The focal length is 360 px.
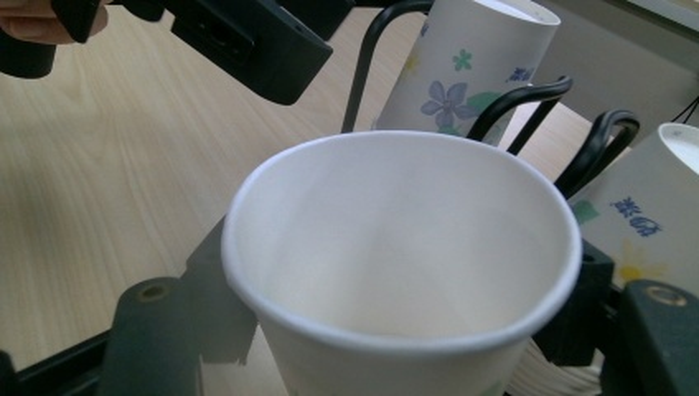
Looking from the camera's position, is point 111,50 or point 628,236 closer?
point 628,236

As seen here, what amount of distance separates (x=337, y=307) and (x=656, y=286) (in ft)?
0.229

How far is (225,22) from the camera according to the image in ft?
0.300

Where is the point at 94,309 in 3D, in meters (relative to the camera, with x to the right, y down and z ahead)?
(-0.121, 0.053, 0.169)

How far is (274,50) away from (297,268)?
0.057 meters

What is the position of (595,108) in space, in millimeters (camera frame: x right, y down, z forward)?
(959, -351, 1373)

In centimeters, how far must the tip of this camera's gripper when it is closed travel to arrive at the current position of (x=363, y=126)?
23.1

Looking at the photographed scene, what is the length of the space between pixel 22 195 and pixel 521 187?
0.254m

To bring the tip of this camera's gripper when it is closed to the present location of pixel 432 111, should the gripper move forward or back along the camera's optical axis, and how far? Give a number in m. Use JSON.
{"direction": "forward", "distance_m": 0.053}

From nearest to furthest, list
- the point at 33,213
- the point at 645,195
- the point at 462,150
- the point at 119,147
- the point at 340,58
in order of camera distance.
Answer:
the point at 462,150 → the point at 645,195 → the point at 33,213 → the point at 119,147 → the point at 340,58

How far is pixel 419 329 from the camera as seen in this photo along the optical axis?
0.099m

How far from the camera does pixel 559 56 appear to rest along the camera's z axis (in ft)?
4.668

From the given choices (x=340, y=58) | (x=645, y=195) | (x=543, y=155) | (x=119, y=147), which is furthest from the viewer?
(x=340, y=58)

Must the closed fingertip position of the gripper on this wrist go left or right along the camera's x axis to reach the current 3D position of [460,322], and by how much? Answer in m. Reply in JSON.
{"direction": "right", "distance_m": 0.020}

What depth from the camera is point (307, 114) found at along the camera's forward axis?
322 millimetres

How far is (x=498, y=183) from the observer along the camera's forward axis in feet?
0.258

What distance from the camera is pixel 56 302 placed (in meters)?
0.167

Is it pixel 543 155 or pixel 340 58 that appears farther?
pixel 340 58

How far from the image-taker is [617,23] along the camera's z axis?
1.250m

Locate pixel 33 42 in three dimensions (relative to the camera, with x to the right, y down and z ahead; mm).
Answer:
(-139, -69, 157)

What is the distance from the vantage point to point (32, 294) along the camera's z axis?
16.7 centimetres

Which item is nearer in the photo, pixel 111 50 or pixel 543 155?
pixel 111 50

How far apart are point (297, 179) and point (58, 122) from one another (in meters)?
0.252

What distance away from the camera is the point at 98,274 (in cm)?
18.1

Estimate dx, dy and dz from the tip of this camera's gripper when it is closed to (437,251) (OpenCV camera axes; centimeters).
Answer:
(1.4, 0.5, -2.0)

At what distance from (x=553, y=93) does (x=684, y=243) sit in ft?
0.225

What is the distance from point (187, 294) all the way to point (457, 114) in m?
0.135
